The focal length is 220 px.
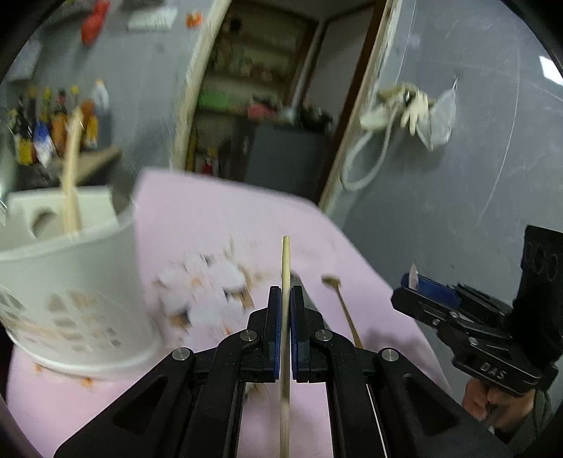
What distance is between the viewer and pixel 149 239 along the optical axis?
25.0 cm

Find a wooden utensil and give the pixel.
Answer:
(70, 176)

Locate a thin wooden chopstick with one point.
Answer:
[286, 261]

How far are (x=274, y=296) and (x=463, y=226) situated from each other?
726mm

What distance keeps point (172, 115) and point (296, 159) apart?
0.800m

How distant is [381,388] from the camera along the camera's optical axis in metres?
0.054

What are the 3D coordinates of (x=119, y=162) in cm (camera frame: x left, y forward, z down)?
(61.1, 60.3, -28.2)

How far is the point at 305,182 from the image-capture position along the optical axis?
53.45 inches

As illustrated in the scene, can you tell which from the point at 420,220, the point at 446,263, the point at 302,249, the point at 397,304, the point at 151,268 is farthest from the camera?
the point at 420,220

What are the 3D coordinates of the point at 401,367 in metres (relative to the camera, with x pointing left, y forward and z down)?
(-0.040, 0.055, 0.044)

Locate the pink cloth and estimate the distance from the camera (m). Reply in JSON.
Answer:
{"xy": [218, 218], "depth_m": 0.340}

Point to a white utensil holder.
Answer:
[70,282]

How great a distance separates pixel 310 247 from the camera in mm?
348

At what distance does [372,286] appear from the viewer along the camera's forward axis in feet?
0.987

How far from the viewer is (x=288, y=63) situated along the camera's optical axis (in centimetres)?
160.4

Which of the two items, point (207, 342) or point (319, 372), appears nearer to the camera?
point (319, 372)

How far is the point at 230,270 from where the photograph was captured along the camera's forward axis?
10.10 inches

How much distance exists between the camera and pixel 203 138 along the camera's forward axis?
177.1 cm

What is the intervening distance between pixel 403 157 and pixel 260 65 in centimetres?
166.2

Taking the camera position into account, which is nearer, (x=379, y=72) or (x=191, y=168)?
(x=379, y=72)

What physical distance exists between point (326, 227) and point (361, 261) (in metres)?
0.109
